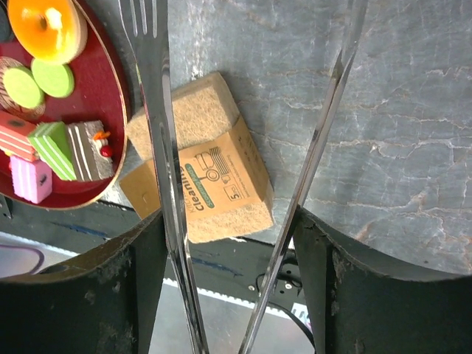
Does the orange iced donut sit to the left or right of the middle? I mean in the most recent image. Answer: left
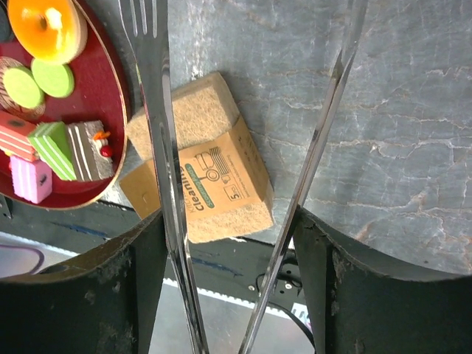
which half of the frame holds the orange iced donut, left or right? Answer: left
